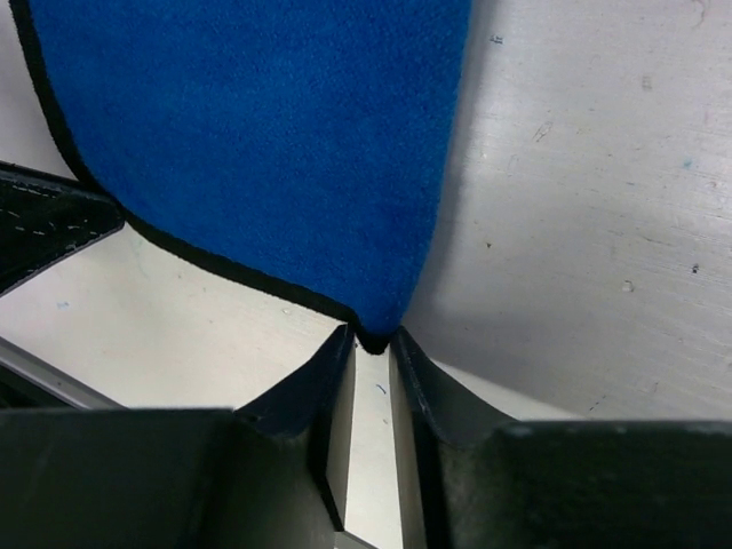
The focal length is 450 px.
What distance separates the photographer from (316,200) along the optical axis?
5.23 inches

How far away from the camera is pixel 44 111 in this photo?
16.5cm

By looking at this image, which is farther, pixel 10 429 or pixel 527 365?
pixel 527 365

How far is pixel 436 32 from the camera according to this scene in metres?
0.097

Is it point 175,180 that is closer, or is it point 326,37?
point 326,37

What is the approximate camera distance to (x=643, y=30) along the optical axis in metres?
0.084

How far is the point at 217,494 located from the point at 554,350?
114 millimetres

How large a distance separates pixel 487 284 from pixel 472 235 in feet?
0.050

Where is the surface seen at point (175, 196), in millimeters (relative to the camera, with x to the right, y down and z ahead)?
(-70, -30, 158)

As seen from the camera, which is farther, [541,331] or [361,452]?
[361,452]

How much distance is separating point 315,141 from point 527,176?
57 mm

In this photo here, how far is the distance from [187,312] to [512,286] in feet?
0.497

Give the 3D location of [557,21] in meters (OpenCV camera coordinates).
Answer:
(0.036, -0.052, 0.089)

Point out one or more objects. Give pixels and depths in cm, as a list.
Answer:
- towel [286,149]: 12.8 cm

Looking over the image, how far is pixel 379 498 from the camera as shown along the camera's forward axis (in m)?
0.215

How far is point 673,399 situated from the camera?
119mm

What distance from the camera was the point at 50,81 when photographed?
0.513ft

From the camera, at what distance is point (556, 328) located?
12.4 centimetres
